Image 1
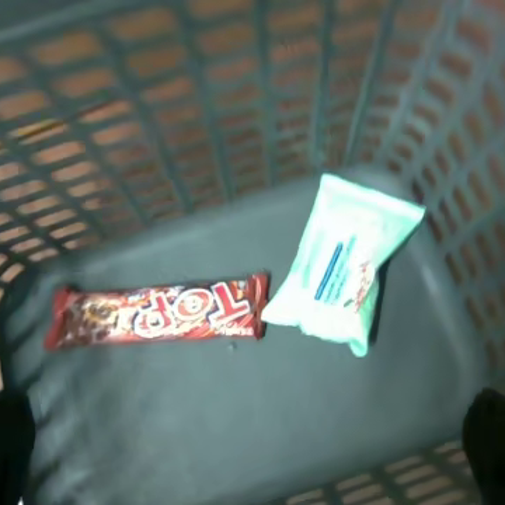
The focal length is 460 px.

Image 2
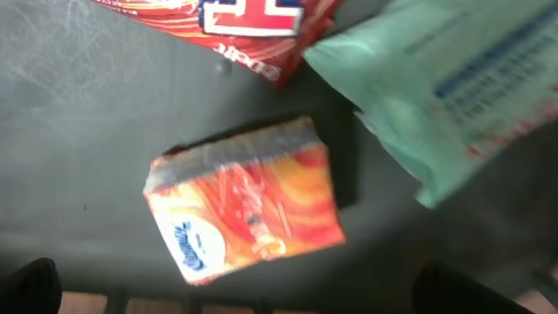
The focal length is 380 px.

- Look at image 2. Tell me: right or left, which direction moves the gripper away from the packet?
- left
